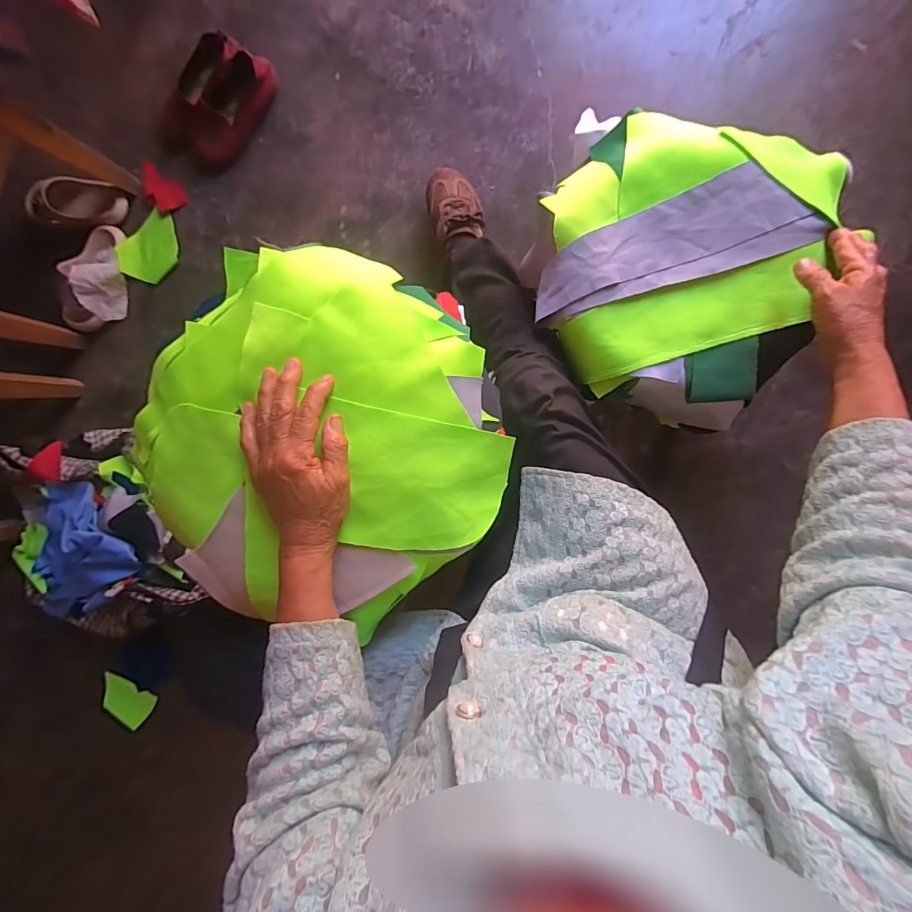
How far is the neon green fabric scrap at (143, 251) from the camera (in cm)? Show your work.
Edge pixels: (173, 217), (119, 271)
True span across the view ≈ 16.2 cm
Apparent span = √((173 − 119)² + (271 − 217)²) = 76 px
Focal length ≈ 430 px
Distance from the camera = focal length × true span ÷ apparent span = 430 × 16.2 ÷ 76 = 91.7 cm
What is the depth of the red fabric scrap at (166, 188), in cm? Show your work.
Edge pixels: (141, 168), (187, 202)
True span across the view ≈ 12.1 cm
Apparent span = √((187 − 141)² + (202 − 168)²) = 57 px
Distance from the camera = focal length × true span ÷ apparent span = 430 × 12.1 ÷ 57 = 91.3 cm
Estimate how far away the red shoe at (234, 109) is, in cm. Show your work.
Edge pixels: (262, 56), (200, 167)
True span across the view ≈ 24.6 cm
Apparent span = √((262 − 200)² + (167 − 56)²) = 127 px
Distance from the camera = focal length × true span ÷ apparent span = 430 × 24.6 ÷ 127 = 83.3 cm
